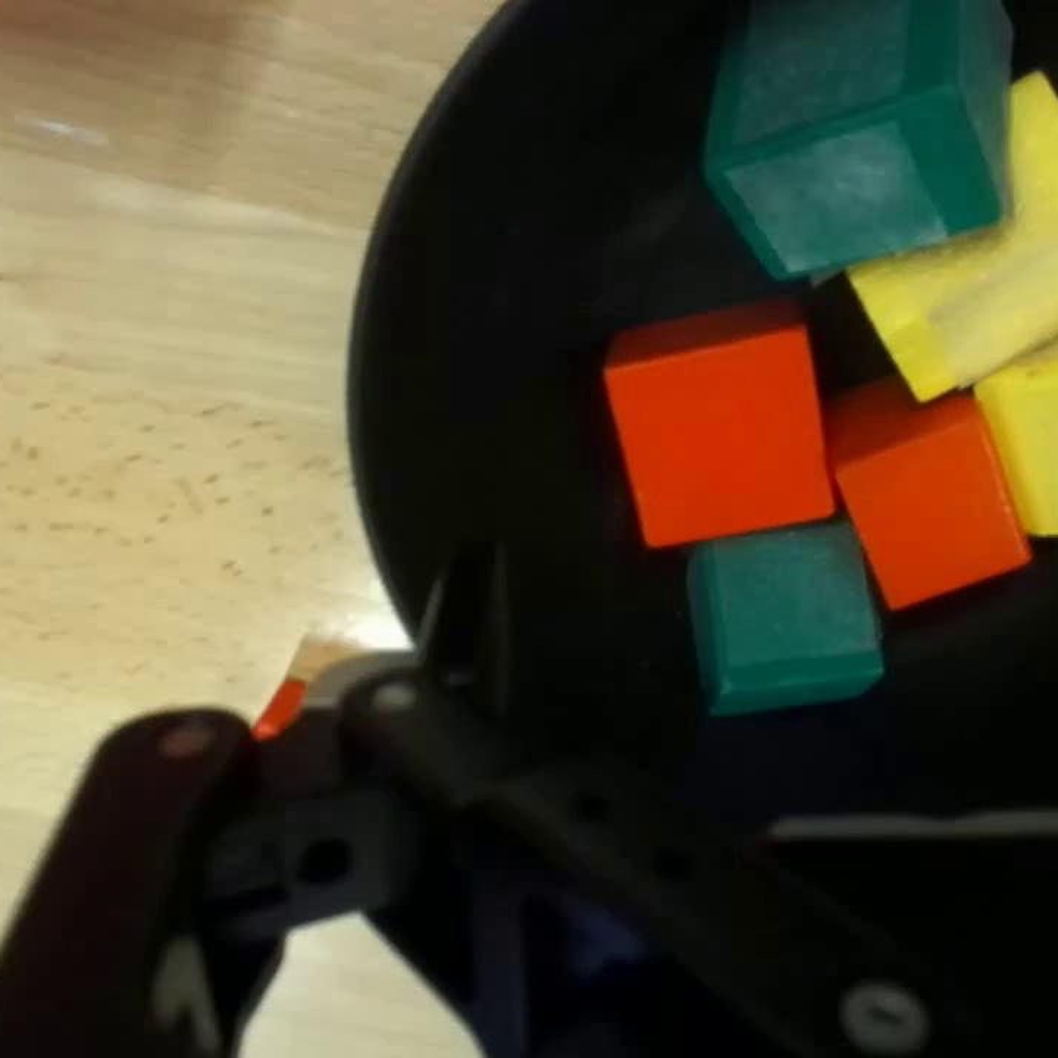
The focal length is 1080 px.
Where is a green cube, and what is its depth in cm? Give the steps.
Position in the image: (792, 619)
Edge pixels: (694, 632), (874, 604)
Size in the image = sqrt((874 - 694)**2 + (632 - 604)**2) = 182 px
Actual size ~ 3.6 cm
Distance = focal length * actual size / size in the image = 1080 * 3.6 / 182 = 21.4 cm
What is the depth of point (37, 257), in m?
0.220
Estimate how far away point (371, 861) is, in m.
0.115
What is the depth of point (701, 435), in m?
0.197
